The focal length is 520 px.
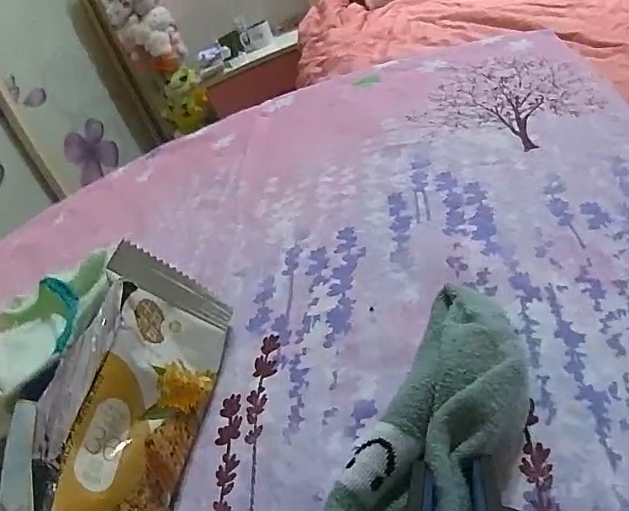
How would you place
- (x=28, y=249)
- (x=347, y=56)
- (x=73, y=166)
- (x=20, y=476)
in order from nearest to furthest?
(x=20, y=476) < (x=28, y=249) < (x=347, y=56) < (x=73, y=166)

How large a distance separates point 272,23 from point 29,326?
2107mm

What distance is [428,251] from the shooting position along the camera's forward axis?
0.627 feet

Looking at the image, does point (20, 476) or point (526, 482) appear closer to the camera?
point (526, 482)

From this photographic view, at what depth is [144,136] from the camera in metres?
2.247

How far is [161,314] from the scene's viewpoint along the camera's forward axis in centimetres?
17.3

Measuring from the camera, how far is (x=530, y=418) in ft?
0.403

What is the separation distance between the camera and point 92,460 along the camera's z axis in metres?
0.133

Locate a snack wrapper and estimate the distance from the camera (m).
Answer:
(119, 444), 0.141 m

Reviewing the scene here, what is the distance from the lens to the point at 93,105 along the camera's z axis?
6.252ft

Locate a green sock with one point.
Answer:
(447,410)

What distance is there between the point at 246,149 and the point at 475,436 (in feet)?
0.903

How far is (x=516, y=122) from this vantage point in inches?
9.62

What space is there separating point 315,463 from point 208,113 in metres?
2.125

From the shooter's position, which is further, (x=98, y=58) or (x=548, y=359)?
(x=98, y=58)

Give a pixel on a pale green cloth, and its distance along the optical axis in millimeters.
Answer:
(27, 334), 208 millimeters

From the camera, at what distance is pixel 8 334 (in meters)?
0.211

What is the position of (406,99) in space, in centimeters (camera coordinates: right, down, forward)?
(5.3, -9.9, 31.4)

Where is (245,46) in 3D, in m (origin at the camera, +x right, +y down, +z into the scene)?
(-0.318, -0.842, 1.983)

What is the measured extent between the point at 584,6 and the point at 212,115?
1468mm
